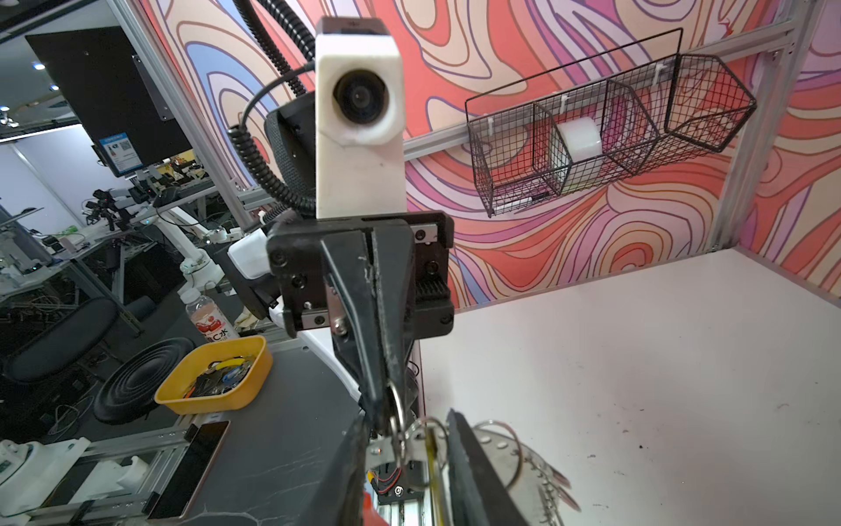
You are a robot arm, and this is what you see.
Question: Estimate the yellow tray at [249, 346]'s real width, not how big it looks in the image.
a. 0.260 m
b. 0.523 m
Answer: a

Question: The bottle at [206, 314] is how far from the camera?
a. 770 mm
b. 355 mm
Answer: a

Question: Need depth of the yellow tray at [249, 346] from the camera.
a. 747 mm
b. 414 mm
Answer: a

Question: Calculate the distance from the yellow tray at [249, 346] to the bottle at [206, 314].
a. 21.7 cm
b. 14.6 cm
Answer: b

